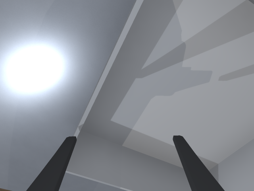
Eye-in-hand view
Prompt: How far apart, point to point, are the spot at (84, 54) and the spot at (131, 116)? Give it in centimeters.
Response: 8.6

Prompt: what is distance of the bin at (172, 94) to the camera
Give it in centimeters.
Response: 16.1

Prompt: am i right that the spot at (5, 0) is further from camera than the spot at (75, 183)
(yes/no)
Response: no

